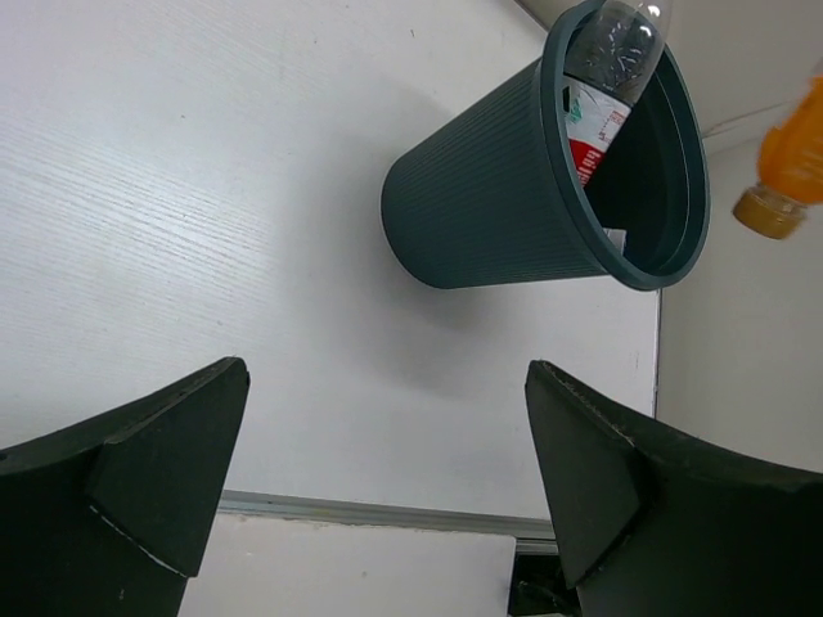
Would a move to the left bring the gripper in line with the dark teal round plastic bin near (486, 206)?
A) Yes B) No
B
The gripper must shift which way to line up with the orange bottle, left or right?
A) left B) right
B
What distance is the orange bottle from the camera at?
A) 0.336 meters B) 0.158 meters C) 0.230 meters
A
